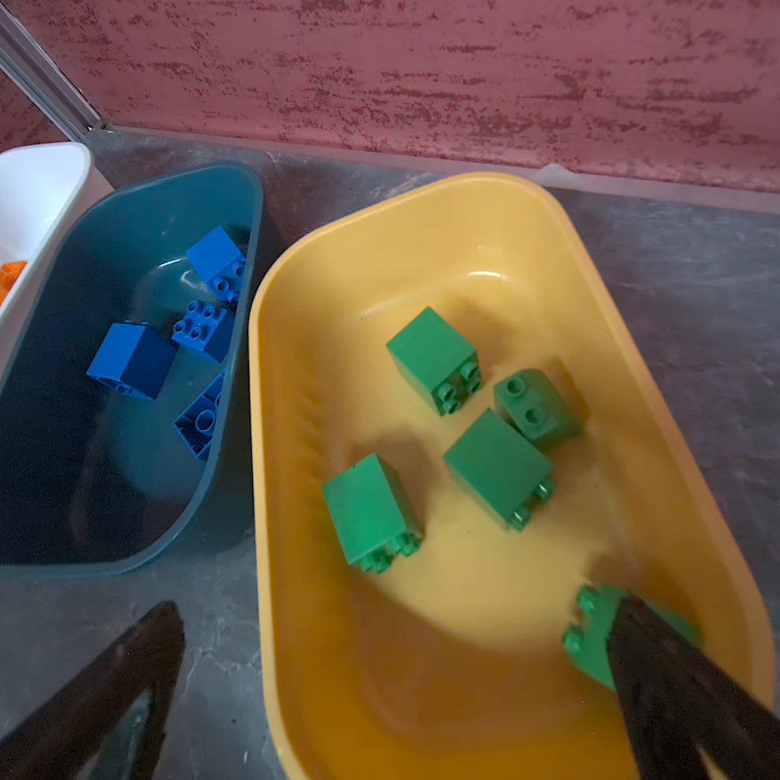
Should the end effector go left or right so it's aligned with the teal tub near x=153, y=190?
Left
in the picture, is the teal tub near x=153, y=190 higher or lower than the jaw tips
Higher
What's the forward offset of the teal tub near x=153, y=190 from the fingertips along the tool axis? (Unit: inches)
Around 10.8 in
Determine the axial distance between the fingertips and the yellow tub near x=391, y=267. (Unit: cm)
Around 20.4 cm
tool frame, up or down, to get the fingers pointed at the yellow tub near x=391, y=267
Up
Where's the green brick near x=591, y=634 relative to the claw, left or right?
Right
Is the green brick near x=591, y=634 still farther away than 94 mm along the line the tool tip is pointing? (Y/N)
N
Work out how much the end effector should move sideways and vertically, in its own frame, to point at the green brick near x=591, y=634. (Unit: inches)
Right: 3.1 in and down: 2.7 in
